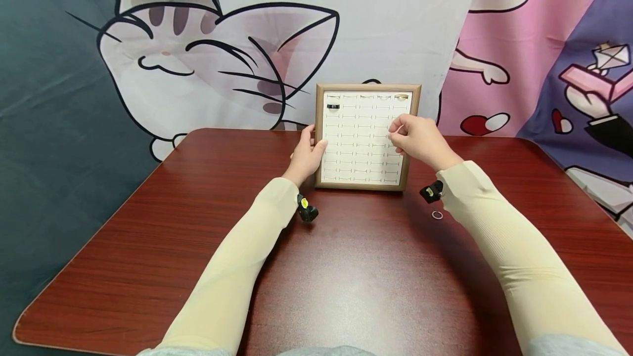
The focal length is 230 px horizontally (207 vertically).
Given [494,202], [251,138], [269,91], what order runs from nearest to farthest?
[494,202] < [269,91] < [251,138]

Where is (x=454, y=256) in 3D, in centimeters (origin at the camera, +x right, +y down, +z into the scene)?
(24.0, 15.1, 40.4)

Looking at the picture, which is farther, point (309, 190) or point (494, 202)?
point (309, 190)

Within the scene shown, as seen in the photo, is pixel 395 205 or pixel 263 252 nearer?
pixel 263 252

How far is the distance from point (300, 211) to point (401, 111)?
28.7 centimetres

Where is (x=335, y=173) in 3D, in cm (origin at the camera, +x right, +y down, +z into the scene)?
(3.9, -1.2, 49.8)

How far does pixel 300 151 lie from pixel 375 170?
0.546ft

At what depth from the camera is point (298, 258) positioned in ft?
1.33

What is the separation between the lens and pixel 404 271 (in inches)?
15.15

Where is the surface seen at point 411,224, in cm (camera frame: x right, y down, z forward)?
(18.4, 10.1, 45.4)

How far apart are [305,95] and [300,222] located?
0.38 meters

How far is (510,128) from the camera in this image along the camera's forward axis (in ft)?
2.08

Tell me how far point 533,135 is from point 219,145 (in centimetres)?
86.9

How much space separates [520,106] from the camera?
22.93 inches

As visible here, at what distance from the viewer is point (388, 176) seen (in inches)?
19.26

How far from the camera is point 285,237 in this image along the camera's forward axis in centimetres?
43.5

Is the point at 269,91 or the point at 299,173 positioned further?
the point at 269,91

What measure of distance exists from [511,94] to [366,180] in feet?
1.47

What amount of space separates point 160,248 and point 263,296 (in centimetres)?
22.4

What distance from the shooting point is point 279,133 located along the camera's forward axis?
71.3 cm

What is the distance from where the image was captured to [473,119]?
631mm

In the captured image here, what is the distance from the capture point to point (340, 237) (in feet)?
1.42

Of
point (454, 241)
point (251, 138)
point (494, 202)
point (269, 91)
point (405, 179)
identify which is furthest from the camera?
point (251, 138)
